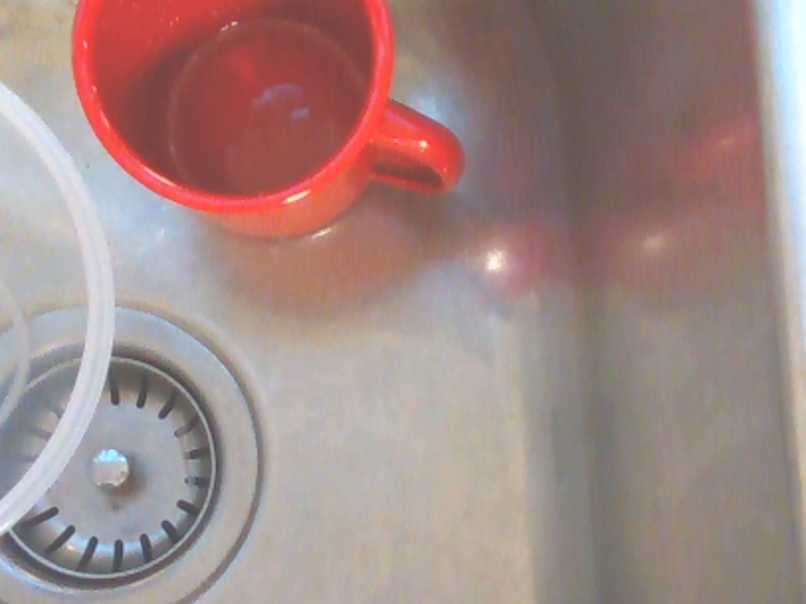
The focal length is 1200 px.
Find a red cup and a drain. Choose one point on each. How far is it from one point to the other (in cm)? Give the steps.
Red cup: at (236, 66), depth ≈ 39.7 cm
Drain: at (129, 502), depth ≈ 39.4 cm
Gap across the image ≈ 14.8 cm
Depth gap = 39.7 − 39.4 = 0.3 cm
Distance = √(gap across the image² + depth gap²) = √(14.8² + 0.3²) = 14.8 cm
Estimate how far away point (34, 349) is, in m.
0.39
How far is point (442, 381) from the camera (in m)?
0.40
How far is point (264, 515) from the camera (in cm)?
39.4
